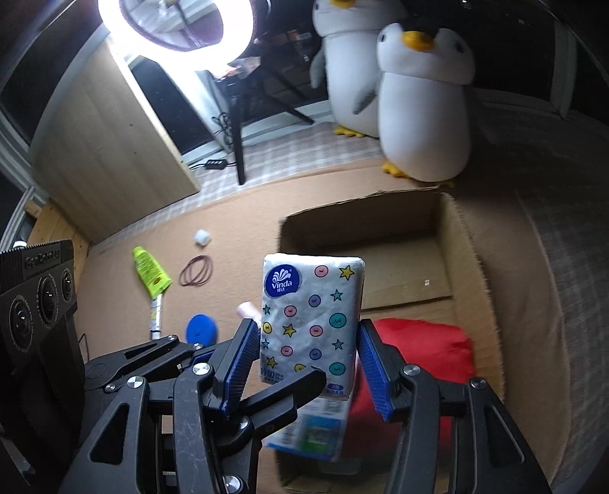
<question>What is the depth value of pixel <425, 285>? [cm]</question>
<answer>21.4 cm</answer>
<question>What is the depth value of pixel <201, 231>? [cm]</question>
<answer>34.6 cm</answer>
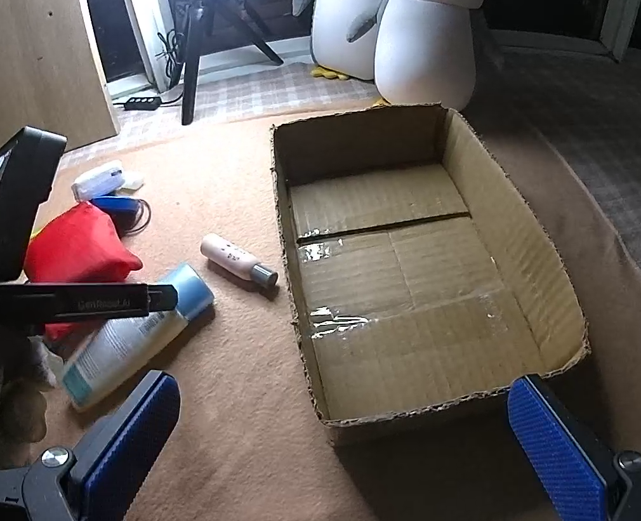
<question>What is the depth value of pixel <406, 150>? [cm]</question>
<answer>36.4 cm</answer>
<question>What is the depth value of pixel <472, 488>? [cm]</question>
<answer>19.9 cm</answer>
